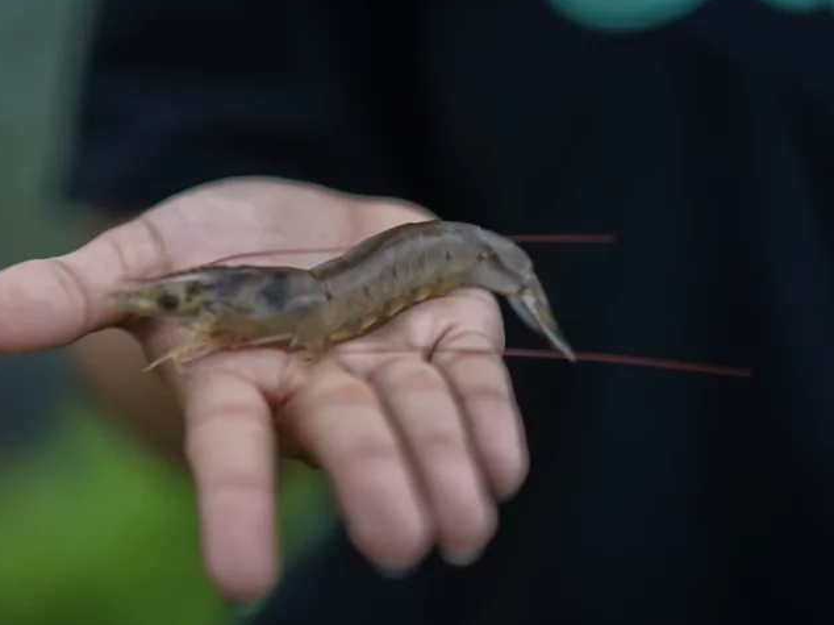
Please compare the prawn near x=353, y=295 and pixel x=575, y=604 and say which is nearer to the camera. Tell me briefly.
It's the prawn near x=353, y=295.
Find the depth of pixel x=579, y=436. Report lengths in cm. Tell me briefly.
The depth is 40.5 cm.
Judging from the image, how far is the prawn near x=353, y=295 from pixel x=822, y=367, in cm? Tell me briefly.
roughly 15.8 cm
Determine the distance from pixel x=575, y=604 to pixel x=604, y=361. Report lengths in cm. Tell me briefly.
Best guess: 7.5 cm.
